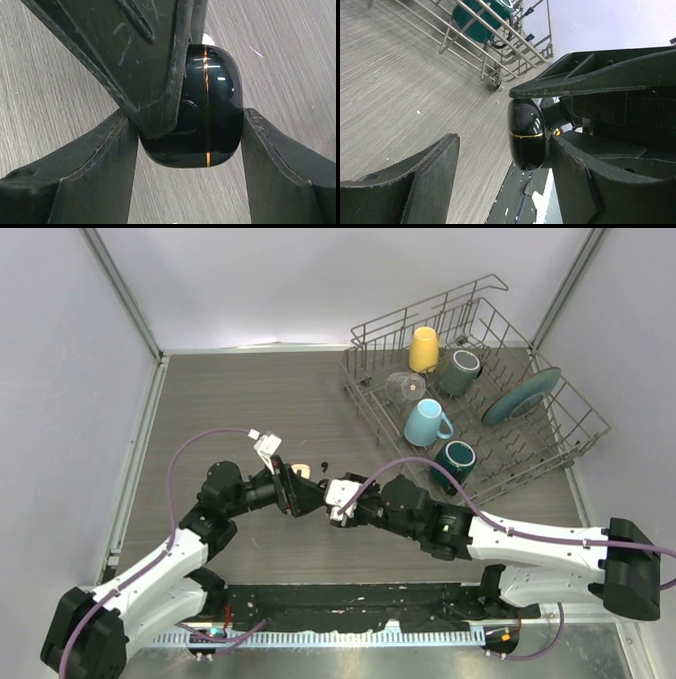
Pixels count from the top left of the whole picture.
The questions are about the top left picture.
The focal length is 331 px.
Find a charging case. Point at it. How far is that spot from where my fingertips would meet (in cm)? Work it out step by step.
Where the fingertips would meet: pixel (188, 115), depth ≈ 14.9 cm
Charging case: pixel (206, 113), depth ≈ 13.0 cm
Ahead = object depth - fingertip depth = 13.0 - 14.9 = -1.9 cm
Right of the fingertips ≈ 0.7 cm
Down from the fingertips ≈ -0.3 cm
Total distance = √(ahead² + right² + down²) = √((-1.9)² + 0.7² + (-0.3)²) = 2.0 cm
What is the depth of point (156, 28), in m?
0.109
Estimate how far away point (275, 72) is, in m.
0.445
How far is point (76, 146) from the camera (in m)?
0.095
